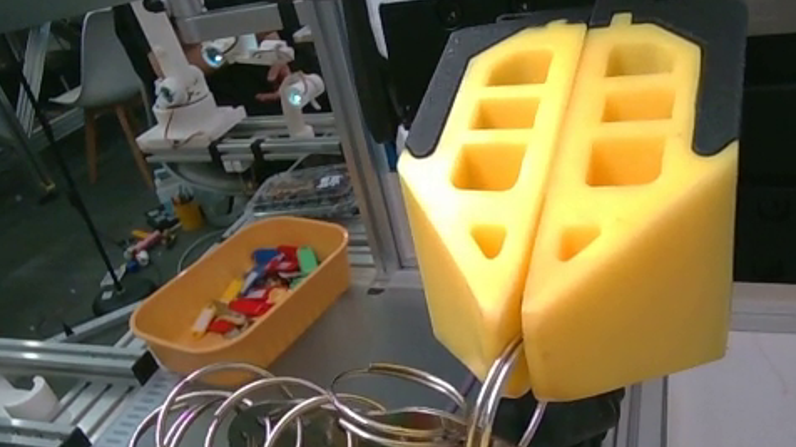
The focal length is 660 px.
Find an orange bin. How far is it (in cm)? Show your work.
Position in the image: (164, 317)
Edges: (164, 365), (344, 229)
Span in pixels = √((344 - 164)² + (365 - 229)²) = 226 px
Real span ≈ 24.9 cm
Distance = focal length × real span / span in pixels = 660 × 24.9 / 226 = 72.7 cm
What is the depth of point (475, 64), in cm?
11.2
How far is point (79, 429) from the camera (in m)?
0.64
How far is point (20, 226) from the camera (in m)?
3.08
